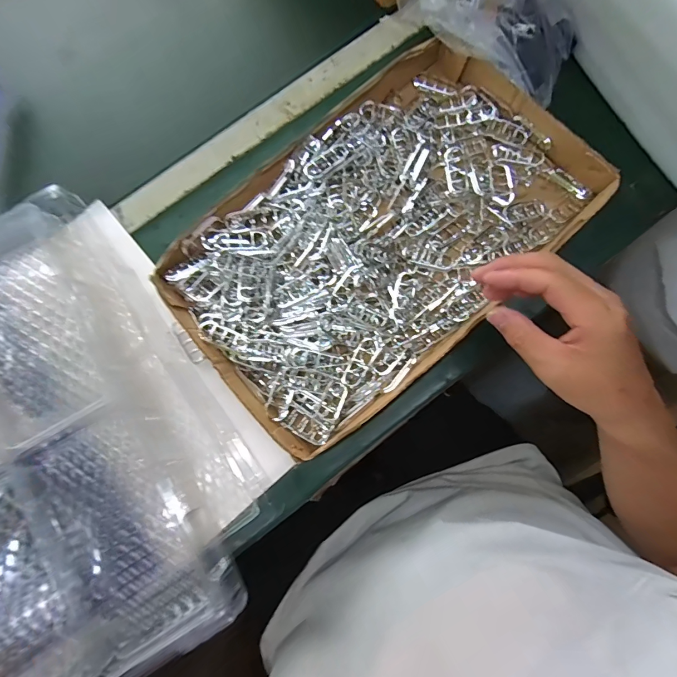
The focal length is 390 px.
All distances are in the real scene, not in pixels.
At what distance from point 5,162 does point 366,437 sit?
536 mm

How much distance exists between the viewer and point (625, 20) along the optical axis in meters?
0.36

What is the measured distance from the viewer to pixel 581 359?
27.3 centimetres

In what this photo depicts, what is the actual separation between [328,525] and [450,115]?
0.65 m

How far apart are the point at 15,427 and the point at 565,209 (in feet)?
1.90

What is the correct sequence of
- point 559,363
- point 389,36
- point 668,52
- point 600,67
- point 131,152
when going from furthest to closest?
point 131,152, point 389,36, point 600,67, point 668,52, point 559,363

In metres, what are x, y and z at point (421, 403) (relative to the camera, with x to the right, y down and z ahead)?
(0.083, 0.065, 0.398)

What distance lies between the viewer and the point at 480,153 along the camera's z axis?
42.9 centimetres

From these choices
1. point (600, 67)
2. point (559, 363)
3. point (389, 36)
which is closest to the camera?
point (559, 363)

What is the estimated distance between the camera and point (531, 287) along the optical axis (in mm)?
282

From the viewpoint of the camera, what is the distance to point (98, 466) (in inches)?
13.99

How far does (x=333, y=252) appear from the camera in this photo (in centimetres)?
40.8

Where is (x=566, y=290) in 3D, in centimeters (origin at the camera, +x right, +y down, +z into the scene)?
(15.7, -3.3, 27.1)

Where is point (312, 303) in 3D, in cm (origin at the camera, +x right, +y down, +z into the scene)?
(-2.7, -3.6, 39.8)

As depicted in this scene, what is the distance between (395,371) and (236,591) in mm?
235

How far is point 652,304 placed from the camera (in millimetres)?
666

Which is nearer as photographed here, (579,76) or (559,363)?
(559,363)

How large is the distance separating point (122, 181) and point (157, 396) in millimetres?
599

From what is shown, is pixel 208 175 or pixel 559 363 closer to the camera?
pixel 559 363

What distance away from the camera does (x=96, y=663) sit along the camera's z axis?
0.32 metres

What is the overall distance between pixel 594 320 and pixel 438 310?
15.2 cm

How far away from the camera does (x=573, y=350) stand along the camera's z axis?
276 mm

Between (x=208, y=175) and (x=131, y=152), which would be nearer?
(x=208, y=175)
